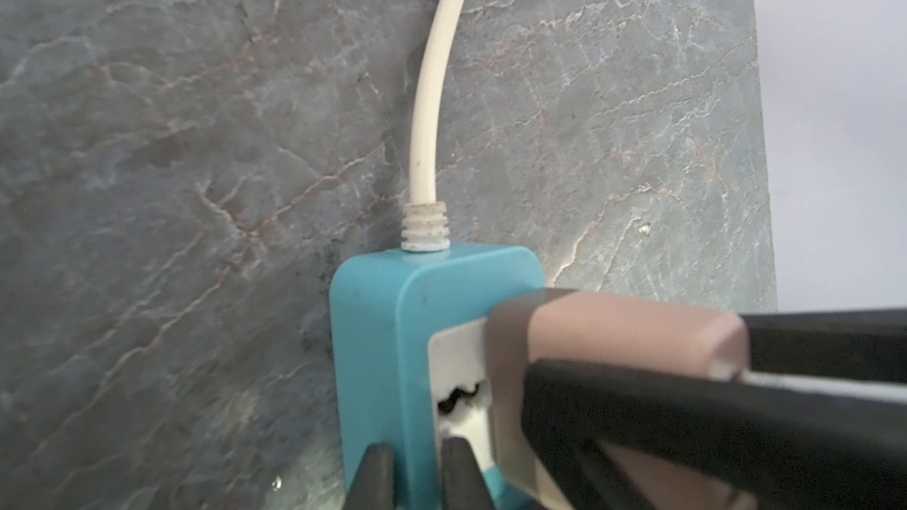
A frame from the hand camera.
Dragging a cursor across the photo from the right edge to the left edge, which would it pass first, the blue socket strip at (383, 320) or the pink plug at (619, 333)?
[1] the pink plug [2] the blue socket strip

1

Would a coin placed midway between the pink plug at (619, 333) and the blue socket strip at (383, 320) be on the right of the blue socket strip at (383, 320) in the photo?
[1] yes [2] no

1

